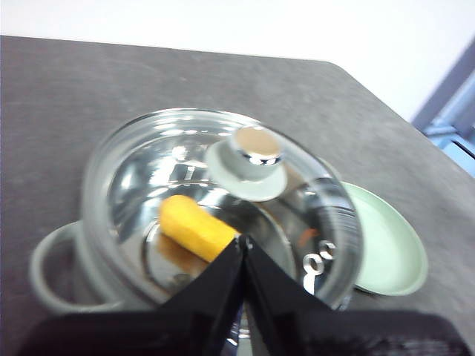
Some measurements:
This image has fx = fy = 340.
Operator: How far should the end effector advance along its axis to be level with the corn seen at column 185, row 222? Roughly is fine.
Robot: Roughly 17 cm ahead of the tips.
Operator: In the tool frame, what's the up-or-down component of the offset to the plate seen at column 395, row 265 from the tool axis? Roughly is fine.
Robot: Should be 21 cm down.
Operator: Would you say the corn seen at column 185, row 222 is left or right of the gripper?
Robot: Left, I think.
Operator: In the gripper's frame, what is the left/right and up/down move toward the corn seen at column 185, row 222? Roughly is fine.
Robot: Move 5 cm left and 8 cm down.
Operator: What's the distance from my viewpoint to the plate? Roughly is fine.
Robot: It's 48 cm away.
